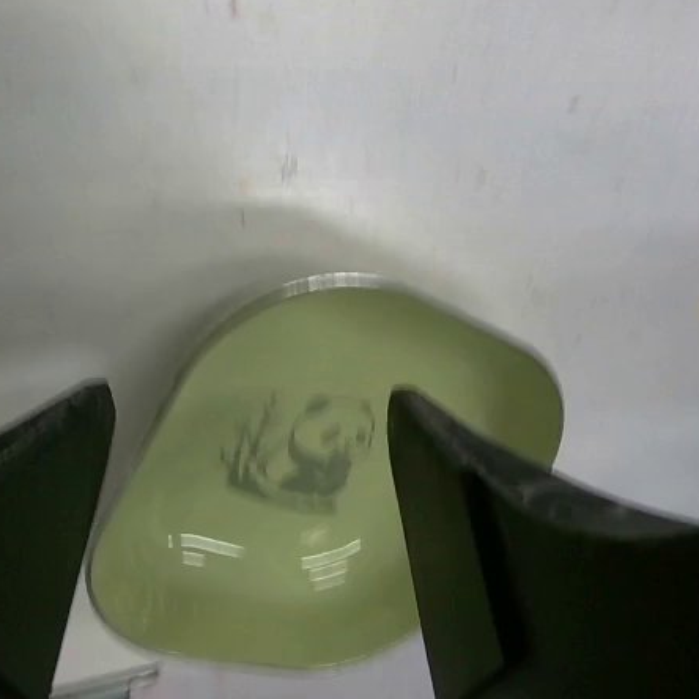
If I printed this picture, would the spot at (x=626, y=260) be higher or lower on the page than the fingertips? higher
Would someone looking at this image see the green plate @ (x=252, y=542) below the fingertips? yes
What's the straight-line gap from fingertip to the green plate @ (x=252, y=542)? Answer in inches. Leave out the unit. 4.2
